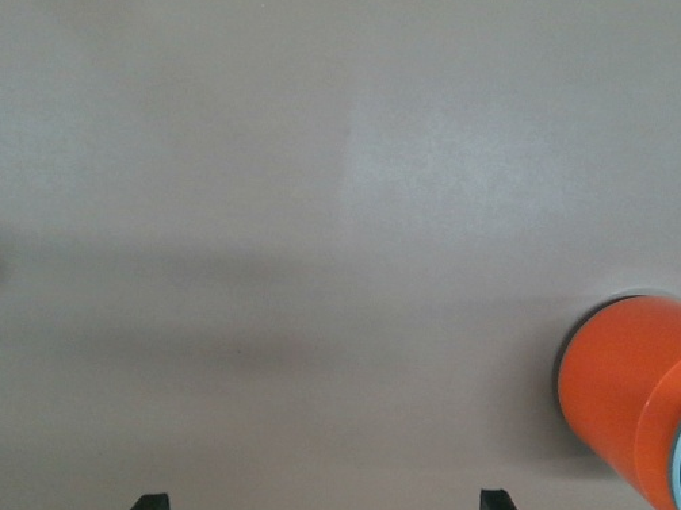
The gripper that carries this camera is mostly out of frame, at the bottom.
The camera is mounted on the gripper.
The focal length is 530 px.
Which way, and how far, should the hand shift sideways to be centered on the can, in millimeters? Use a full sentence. The side-to-side move that centers the gripper on the can is 250 mm to the right.
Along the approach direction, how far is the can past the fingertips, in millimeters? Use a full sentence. Counting only the direction the gripper points, the can is ahead of the jaw tips by 224 mm.
